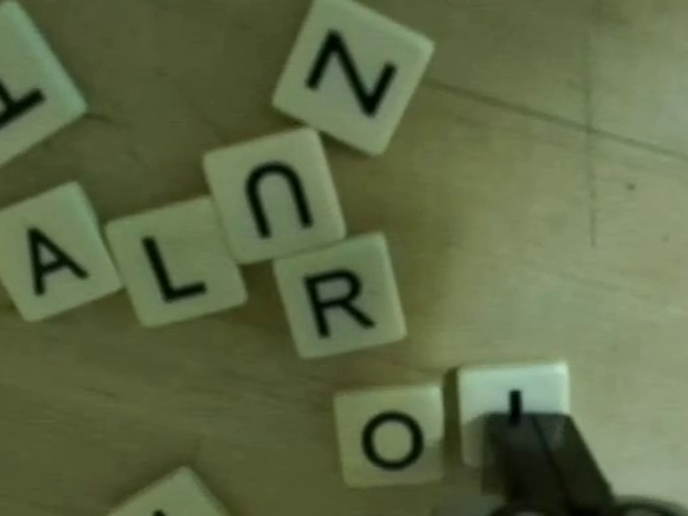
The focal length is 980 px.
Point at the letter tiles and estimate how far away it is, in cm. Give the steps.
Pixel: (178, 264)
Endpoints: (161, 209), (191, 318)
Size in pixels = √((191 - 161)² + (318 - 209)²) = 113 px
Real size ≈ 1.9 cm
Distance from the camera = focal length · real size / size in pixels = 980 · 1.9 / 113 = 16.5 cm
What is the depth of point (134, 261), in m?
0.159
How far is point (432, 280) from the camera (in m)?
0.163
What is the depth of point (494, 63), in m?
0.148
